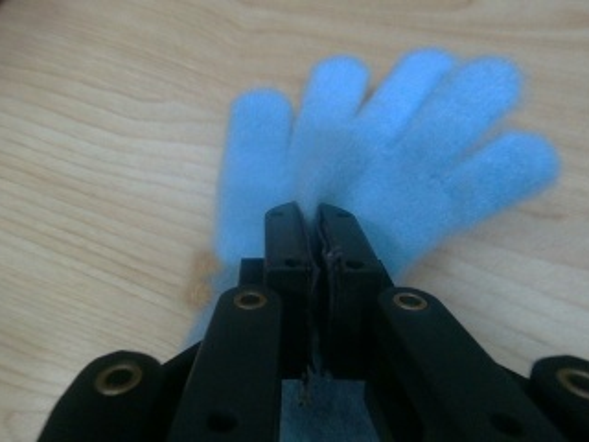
Between the blue glove located at (392, 139) and the spot at (28, 65), the one that comes first in depth is the blue glove located at (392, 139).
The depth of the spot at (11, 345) is 13.2 cm.
The depth gap between the spot at (415, 177) and the farther spot at (146, 131) is 2.8 cm.
In the real scene, the blue glove located at (392, 139) and the spot at (8, 144) are separated by 16.0 cm, point to point.
Straight-line distance, the spot at (11, 345) to the spot at (243, 35): 15.6 cm.
Measured from the camera, the spot at (48, 209) is 15.2 cm away.
